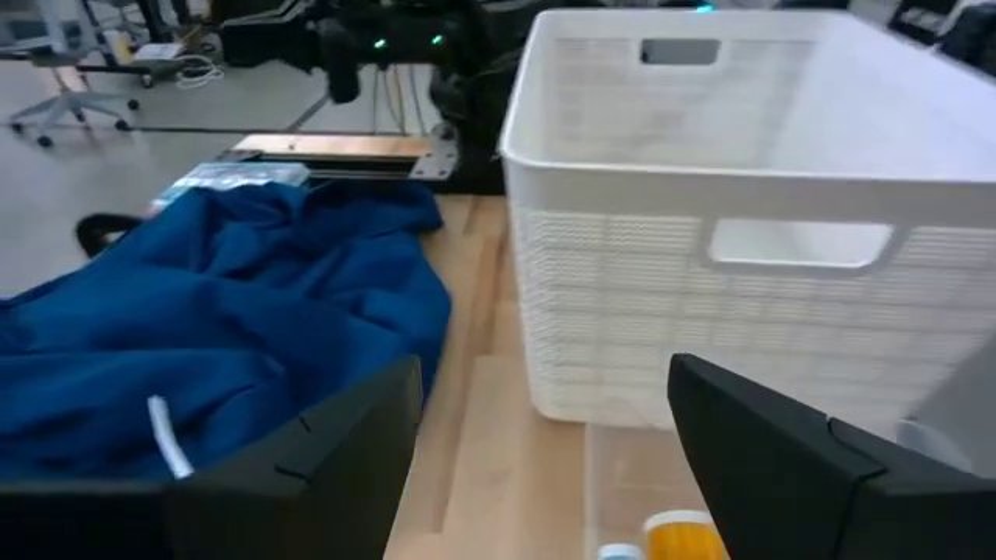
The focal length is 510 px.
Could you work out how far sideways the hand needs to shift to line up with the blue cloth seen at (268, 293)?
1) 19 cm right 2) 19 cm left
2) 19 cm left
Say the depth of the blue cloth seen at (268, 293).
1) 39 cm 2) 20 cm 3) 73 cm 4) 11 cm
1) 39 cm
